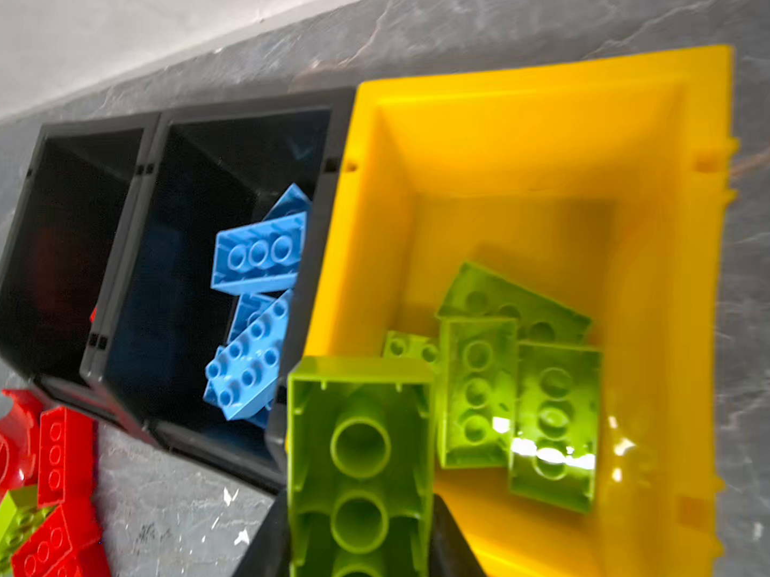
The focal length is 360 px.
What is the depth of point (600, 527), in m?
0.133
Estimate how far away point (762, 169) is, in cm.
15.8
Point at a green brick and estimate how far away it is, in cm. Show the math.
Location: (559, 372)
Endpoints: (550, 503), (562, 345)
Apparent size = sqrt((562 - 550)**2 + (503 - 345)**2) = 158 px
Actual size ~ 6.2 cm
Depth = focal length * actual size / apparent size = 360 * 6.2 / 158 = 14.1 cm
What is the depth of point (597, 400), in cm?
14.4
